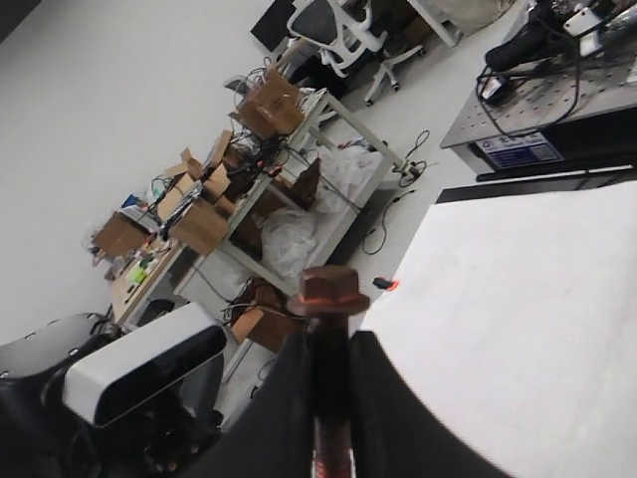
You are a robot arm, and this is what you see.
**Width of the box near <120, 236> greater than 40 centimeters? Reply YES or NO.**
NO.

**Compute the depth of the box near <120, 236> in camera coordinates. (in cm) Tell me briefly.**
In this image, the depth of the box near <120, 236> is roughly 323 centimeters.

